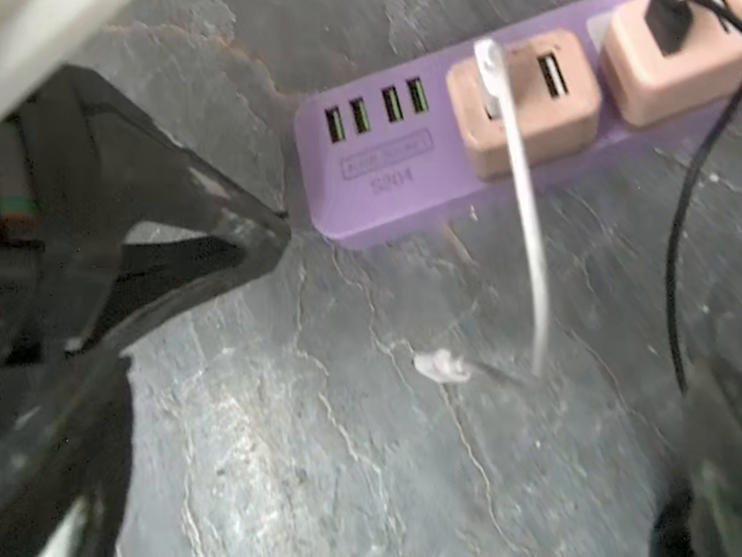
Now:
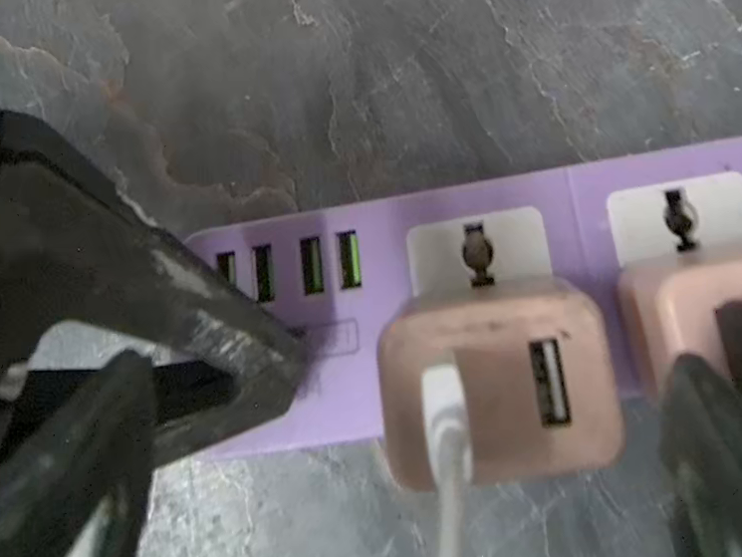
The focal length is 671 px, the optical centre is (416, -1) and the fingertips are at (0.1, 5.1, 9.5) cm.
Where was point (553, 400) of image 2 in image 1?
[557, 82]
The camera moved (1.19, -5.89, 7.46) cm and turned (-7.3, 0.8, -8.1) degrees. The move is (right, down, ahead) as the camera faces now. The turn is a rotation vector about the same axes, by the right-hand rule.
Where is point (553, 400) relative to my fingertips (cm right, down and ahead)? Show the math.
Same point in image 1: (557, 82)
Lens distortion: small
Without the rotation = (557, 82) rotated by (7.3, -0.8, 8.1) degrees = (539, 14)
Disparity in y = 14 - 400 = -386 px
Pixels from centre = 14 - (-1) = 15 px
Depth = (focal length × move down - pixels from centre × move ahead) / disparity = (671 × (-5.89) - 15 × 7.46) / (-386) = (-3952.19 - 111.9) / (-386) = -4064.09 / (-386) = 10.5 cm
Right of the camera ≈ 2.2 cm
Down from the camera ≈ 5.9 cm
Offset = (right, down, depth) - fingertips = (2.2, 5.9, 10.5) - (0.1, 5.1, 9.5) = (2.1, 0.8, 1.0) cm
Between the fingers? maybe
